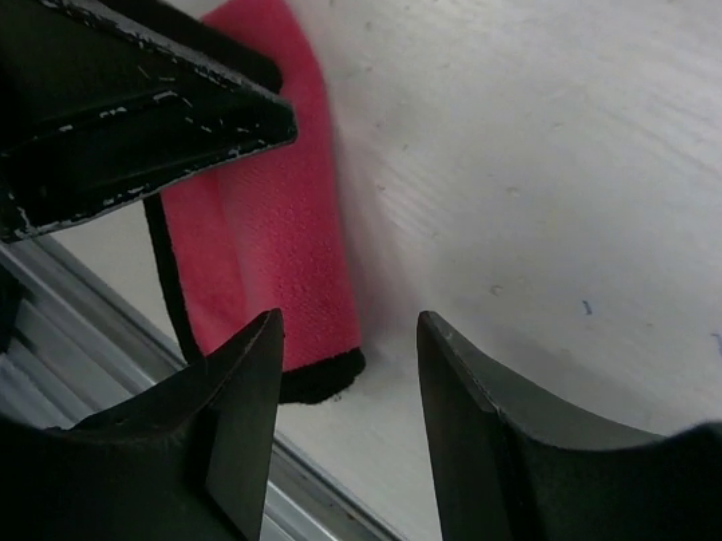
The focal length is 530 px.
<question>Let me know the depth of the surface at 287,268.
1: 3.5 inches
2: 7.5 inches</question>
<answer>2</answer>
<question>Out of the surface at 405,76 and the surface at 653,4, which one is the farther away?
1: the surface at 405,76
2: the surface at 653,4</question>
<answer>1</answer>
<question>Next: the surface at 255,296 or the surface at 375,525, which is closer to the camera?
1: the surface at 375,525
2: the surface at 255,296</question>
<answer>2</answer>
